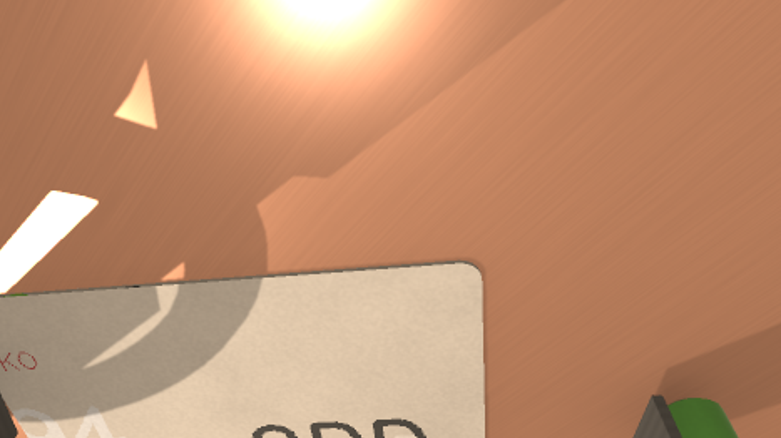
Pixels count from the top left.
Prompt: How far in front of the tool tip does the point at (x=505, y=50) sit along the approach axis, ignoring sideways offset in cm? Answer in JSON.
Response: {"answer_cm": 0.6}

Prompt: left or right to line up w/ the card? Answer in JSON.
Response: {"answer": "left"}

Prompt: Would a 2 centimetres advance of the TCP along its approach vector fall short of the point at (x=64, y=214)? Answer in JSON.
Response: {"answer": false}

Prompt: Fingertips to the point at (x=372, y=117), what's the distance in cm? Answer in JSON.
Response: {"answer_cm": 5.1}

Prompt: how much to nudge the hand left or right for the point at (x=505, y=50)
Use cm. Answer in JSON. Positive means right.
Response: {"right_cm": 2.3}

